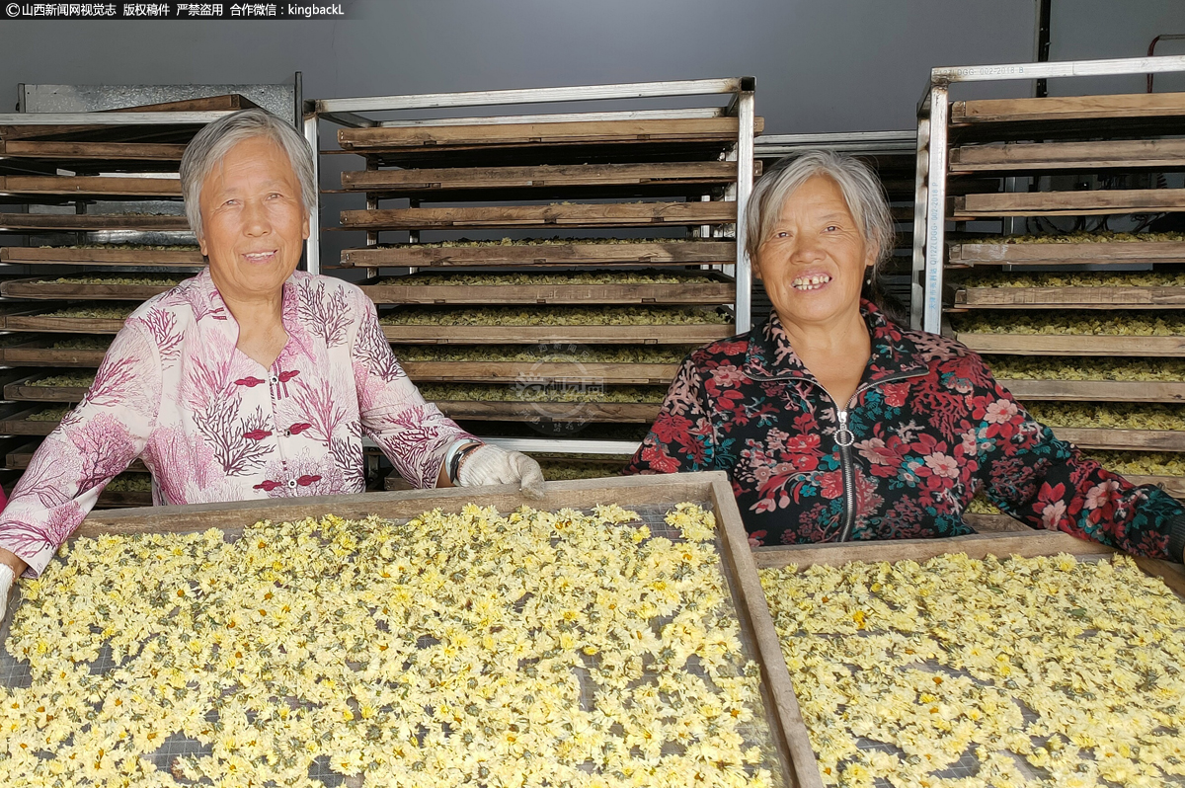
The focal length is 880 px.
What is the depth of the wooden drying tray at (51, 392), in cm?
384.2
